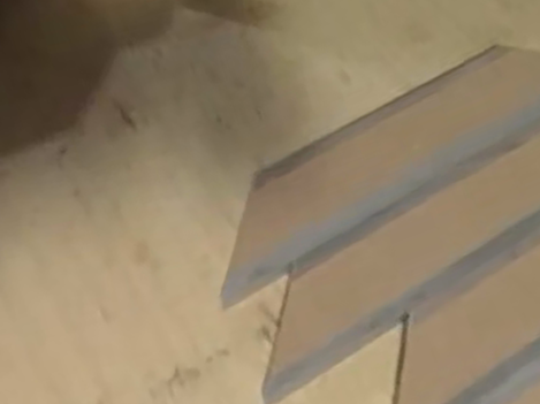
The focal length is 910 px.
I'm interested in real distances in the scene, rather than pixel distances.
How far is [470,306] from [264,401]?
91 mm

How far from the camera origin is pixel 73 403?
362 millimetres

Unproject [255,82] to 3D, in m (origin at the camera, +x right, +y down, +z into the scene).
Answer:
(-0.007, -0.059, 0.449)

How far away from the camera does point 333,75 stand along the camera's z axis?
44.9 cm

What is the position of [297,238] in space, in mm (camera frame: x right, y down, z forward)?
(12, 16, 393)

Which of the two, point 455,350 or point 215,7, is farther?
point 215,7

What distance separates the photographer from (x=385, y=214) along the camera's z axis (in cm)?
39.7

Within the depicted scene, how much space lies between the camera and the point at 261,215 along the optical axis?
15.96 inches

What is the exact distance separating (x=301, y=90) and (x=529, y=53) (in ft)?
0.377

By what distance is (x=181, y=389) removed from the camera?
0.362 metres

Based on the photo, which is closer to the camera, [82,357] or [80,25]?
[82,357]

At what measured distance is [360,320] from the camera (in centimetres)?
37.3

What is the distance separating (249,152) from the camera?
1.400 ft

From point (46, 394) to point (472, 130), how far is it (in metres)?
0.219

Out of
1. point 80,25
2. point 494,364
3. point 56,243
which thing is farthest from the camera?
point 80,25

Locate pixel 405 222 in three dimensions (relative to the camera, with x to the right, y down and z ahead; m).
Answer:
(0.059, 0.009, 0.394)

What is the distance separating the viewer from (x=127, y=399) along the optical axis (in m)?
0.360

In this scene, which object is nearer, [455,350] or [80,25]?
[455,350]

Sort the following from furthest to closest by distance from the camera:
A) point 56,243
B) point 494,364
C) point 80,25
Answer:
1. point 80,25
2. point 56,243
3. point 494,364

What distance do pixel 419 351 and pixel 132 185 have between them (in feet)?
0.498

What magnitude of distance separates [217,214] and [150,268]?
38mm

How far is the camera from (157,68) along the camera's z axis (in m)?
0.464

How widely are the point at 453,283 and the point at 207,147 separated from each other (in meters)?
0.132
